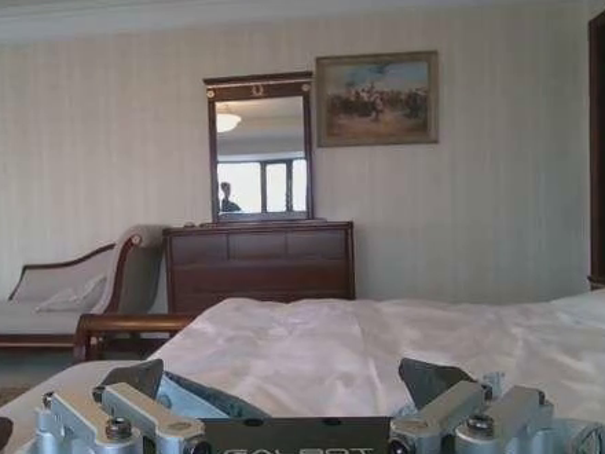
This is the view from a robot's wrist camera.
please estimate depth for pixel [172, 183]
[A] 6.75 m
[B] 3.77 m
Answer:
B
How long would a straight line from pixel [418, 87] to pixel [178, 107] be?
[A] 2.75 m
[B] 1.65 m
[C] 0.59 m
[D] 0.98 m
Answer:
B
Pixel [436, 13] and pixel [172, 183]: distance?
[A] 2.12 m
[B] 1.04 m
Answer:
A
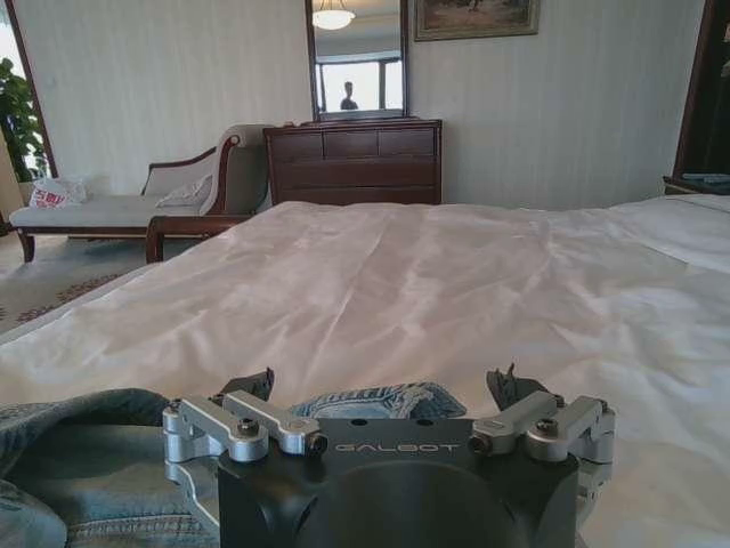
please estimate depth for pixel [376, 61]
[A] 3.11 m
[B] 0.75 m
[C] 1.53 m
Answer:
A
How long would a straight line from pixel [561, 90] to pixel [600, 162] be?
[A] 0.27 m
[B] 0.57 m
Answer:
B
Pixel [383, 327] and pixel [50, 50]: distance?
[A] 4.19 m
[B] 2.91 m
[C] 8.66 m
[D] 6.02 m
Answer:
A
